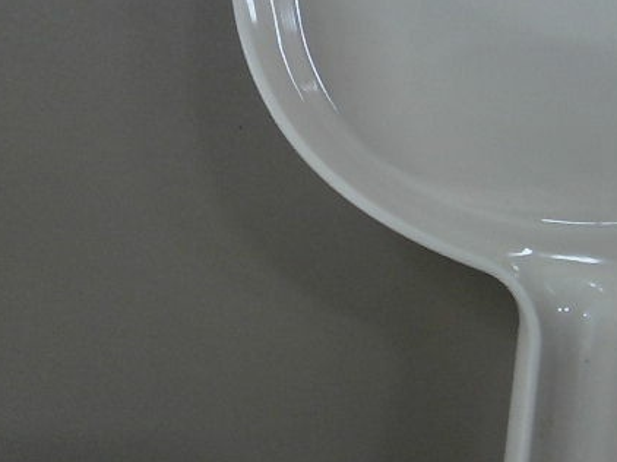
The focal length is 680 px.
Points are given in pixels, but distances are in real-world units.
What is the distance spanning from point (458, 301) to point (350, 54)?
94mm

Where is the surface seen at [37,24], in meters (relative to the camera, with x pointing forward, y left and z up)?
(0.245, 0.095, 0.073)

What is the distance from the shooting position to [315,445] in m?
0.249

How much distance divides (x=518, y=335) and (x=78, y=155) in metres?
0.169

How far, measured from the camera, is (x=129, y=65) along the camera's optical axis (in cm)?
24.3

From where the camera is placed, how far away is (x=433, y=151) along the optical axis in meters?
0.233

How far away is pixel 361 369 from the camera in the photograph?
0.244 m

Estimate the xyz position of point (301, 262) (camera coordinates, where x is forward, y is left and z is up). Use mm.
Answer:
(243, 2, -11)

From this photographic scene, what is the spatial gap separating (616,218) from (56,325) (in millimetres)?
203

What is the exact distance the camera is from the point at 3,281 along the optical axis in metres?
0.255

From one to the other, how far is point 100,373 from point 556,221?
6.76 inches

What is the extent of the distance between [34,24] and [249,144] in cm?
8.7

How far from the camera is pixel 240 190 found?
24.3cm

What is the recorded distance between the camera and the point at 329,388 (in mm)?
246

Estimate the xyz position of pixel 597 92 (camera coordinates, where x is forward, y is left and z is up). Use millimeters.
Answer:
(226, -99, 47)

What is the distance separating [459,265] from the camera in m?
0.238

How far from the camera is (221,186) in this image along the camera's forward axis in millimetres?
243

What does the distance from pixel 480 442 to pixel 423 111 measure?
120 millimetres

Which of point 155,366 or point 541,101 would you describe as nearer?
point 541,101

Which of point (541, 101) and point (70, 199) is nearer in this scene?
point (541, 101)
